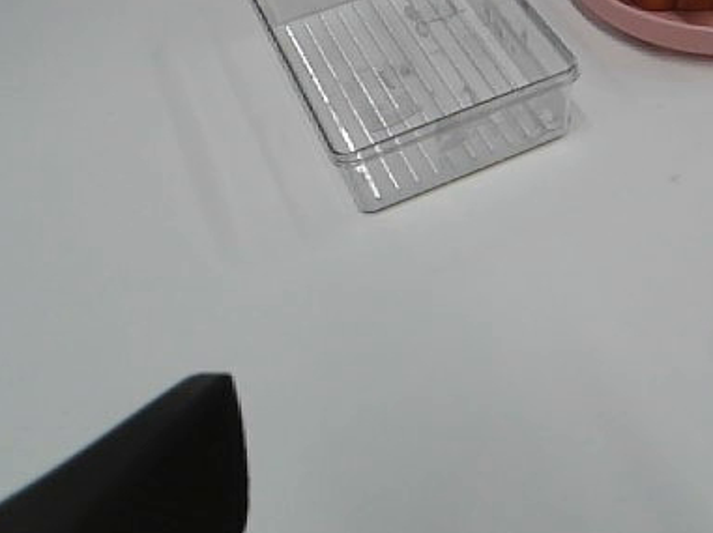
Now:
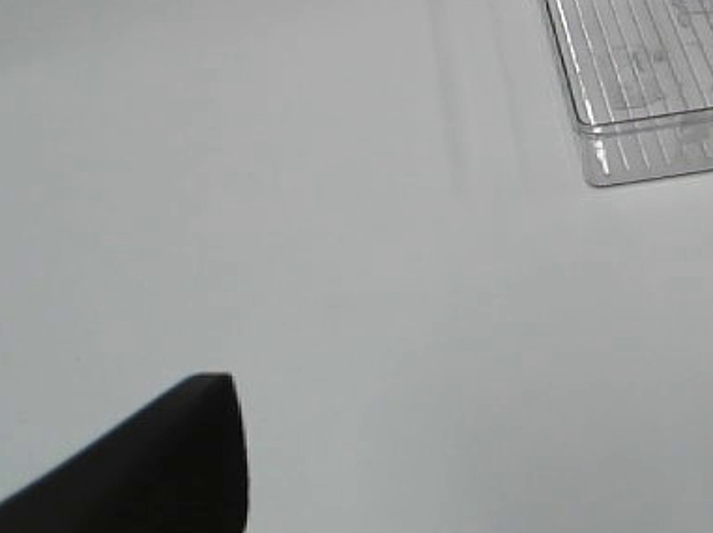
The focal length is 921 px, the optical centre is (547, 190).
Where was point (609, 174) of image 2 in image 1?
[380, 198]
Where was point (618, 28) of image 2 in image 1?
[359, 51]
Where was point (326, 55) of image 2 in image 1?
[48, 142]
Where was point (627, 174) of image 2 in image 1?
[398, 193]
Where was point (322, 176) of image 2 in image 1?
[72, 272]
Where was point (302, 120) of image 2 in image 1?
[35, 218]
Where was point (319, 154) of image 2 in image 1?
[62, 250]
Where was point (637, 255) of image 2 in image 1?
[425, 270]
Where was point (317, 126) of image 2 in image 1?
[54, 220]
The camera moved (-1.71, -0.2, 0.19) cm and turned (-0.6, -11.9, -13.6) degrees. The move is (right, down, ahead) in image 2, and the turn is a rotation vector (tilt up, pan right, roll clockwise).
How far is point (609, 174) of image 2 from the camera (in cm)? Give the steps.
Same point in image 1: (380, 198)
Lens distortion: small
With the camera's turn undone = (380, 198) rotated by (0.6, 11.9, 13.6) degrees = (575, 172)
Parallax in x = 575 - 609 = -34 px
Pixels from centre = 575 - 547 = 28 px
Depth = (focal length * move right - pixels from centre * move ahead) / parallax = (921 * (-1.71) - 28 * 0.19) / (-34) = (-1574.91 - 5.32) / (-34) = -1580.23 / (-34) = 46.5 cm
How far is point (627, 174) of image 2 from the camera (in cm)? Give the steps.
Same point in image 1: (398, 193)
Lens distortion: small
With the camera's turn undone = (398, 193) rotated by (0.6, 11.9, 13.6) degrees = (593, 171)
Parallax in x = 593 - 627 = -34 px
Pixels from centre = 593 - 547 = 46 px
Depth = (focal length * move right - pixels from centre * move ahead) / parallax = (921 * (-1.71) - 46 * 0.19) / (-34) = (-1574.91 - 8.74) / (-34) = -1583.65 / (-34) = 46.6 cm
